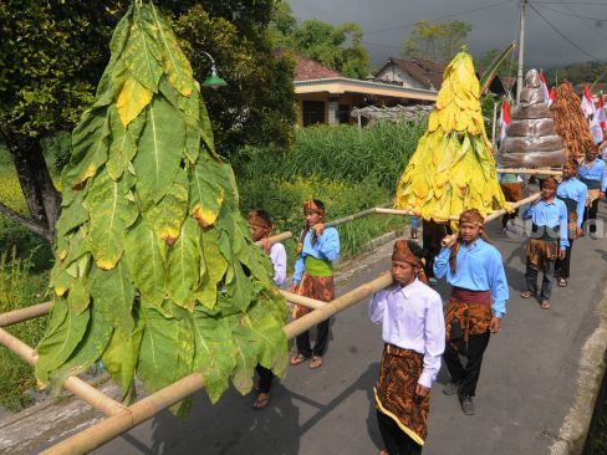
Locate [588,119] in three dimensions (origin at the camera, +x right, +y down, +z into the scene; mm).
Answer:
(8553, -3224, 15241)

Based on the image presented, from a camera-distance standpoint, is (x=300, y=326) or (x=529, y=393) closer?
(x=300, y=326)

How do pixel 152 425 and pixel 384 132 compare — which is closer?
pixel 152 425

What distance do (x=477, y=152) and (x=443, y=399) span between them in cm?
247

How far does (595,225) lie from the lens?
414 inches

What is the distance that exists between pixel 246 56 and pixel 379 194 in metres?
5.86

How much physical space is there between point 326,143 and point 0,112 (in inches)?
397

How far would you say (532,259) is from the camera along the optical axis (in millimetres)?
6640

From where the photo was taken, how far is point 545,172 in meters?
6.77

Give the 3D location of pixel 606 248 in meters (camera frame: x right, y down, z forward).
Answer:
(5.52, 0.37, 9.28)

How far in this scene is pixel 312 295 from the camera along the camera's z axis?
16.0ft

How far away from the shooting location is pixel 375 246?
974 centimetres

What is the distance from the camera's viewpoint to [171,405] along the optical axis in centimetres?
185

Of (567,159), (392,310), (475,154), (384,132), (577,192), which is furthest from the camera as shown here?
(384,132)

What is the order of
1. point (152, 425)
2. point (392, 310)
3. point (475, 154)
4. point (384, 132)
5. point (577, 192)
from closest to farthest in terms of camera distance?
point (392, 310)
point (152, 425)
point (475, 154)
point (577, 192)
point (384, 132)

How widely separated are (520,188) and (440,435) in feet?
20.9

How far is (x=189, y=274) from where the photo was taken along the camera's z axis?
201 centimetres

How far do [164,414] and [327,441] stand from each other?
4.78ft

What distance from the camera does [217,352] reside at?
1.99 m

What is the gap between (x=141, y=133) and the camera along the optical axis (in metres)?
2.03

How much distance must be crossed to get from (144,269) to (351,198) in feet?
30.1

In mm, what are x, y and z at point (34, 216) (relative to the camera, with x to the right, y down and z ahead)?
(-3429, -135, 6432)

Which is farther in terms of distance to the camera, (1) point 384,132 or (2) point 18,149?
(1) point 384,132
